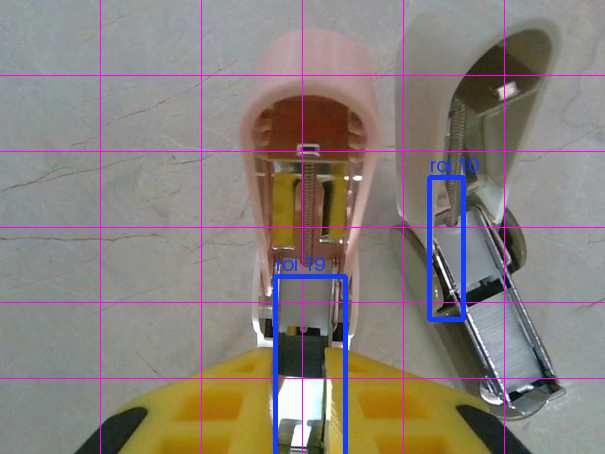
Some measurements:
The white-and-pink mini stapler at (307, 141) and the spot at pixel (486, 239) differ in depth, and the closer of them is the white-and-pink mini stapler at (307, 141).
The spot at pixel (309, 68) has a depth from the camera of 5.5cm.
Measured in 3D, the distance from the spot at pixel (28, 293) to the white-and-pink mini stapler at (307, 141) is 11.0cm.
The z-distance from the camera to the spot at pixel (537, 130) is 12.3cm.
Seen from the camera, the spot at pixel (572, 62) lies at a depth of 12.5cm.
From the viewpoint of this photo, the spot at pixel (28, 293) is 11.9cm away.
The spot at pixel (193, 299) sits 11.8cm from the camera.
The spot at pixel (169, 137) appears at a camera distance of 12.3cm.
